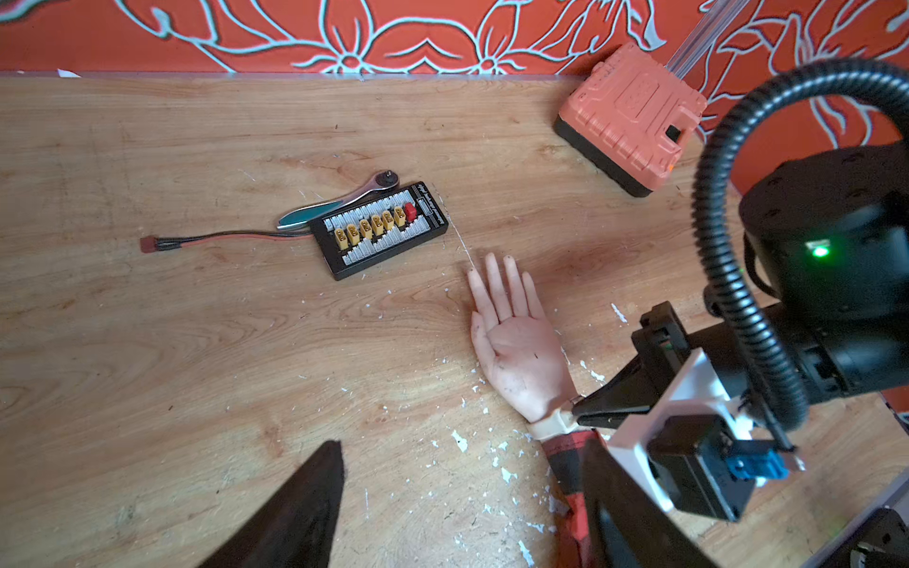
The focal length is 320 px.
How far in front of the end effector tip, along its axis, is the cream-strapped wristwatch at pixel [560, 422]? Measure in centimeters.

Around 15.1 cm forward.

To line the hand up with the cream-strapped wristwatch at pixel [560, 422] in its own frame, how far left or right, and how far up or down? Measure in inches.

Move 3.8 in to the right and 6.6 in down.

